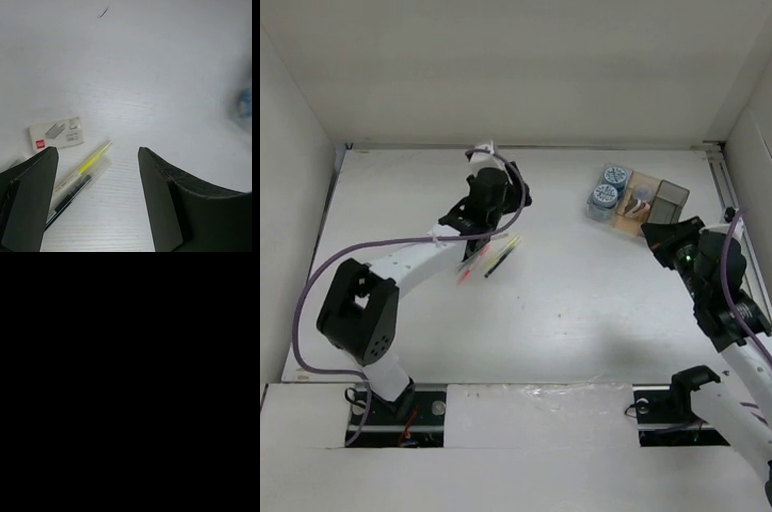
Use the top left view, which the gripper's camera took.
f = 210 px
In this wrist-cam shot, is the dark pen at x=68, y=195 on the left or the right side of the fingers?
left
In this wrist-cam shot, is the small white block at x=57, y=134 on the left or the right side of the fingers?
left
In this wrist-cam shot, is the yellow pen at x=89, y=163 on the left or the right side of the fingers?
left
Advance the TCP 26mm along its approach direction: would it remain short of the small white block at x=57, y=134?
Yes.
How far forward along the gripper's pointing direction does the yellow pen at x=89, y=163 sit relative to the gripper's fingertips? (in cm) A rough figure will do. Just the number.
4
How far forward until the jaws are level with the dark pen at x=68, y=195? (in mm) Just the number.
7
